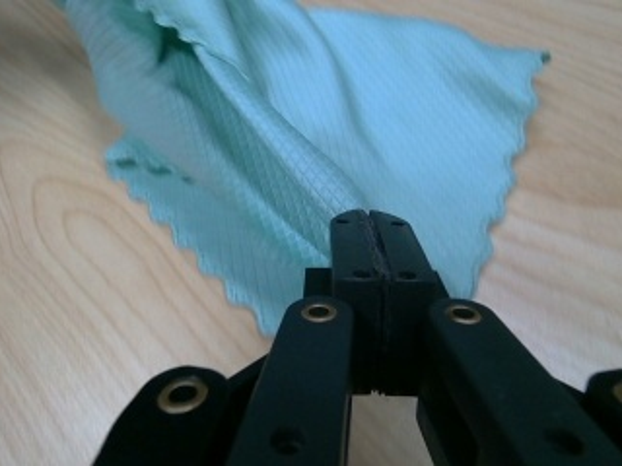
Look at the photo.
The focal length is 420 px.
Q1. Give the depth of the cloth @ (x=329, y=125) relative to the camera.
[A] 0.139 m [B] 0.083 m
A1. A

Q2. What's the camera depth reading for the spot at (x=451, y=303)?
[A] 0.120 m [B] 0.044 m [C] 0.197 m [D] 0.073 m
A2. D

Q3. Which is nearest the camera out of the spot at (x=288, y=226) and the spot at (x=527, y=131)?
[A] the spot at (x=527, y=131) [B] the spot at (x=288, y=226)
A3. B

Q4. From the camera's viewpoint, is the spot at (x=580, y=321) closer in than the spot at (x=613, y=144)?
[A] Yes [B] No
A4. A

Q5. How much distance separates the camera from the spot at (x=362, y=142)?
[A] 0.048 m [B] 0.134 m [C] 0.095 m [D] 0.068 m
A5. B

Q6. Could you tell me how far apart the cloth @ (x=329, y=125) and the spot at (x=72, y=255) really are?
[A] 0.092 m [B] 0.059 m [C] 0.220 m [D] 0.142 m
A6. A

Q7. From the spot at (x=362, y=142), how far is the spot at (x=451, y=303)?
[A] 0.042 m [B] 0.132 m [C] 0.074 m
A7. C

